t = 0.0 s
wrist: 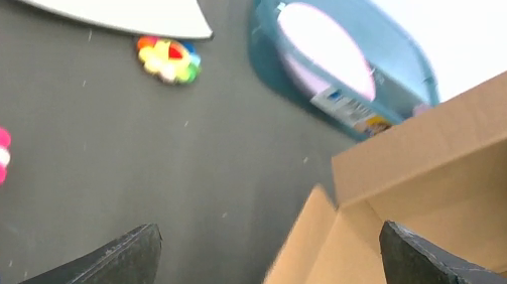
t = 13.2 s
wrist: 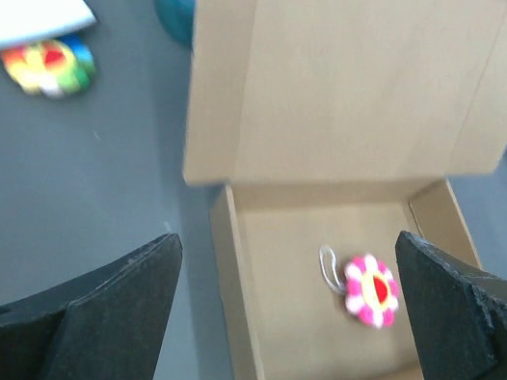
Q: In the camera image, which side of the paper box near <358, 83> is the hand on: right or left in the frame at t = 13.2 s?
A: Left
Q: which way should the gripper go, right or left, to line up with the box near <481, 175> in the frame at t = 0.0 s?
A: Right
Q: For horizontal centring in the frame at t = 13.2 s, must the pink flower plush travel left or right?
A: Left
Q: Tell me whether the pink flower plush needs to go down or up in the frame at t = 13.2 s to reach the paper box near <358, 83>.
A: Up
